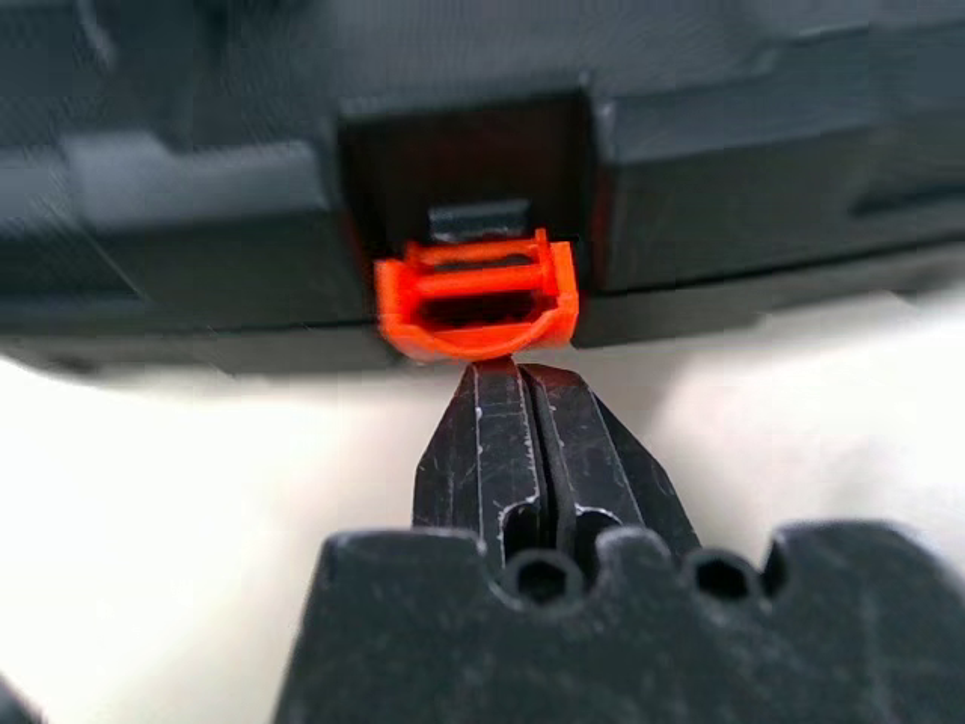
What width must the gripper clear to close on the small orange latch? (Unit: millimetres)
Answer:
16 millimetres
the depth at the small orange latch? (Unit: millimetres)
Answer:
82 millimetres
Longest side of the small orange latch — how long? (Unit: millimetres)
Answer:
26 millimetres
